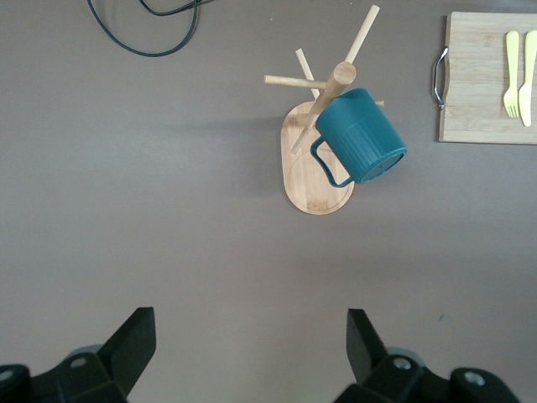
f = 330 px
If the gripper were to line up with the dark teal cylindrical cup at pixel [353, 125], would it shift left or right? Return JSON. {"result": "right"}
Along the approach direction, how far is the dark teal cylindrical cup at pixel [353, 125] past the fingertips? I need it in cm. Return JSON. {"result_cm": 20.6}
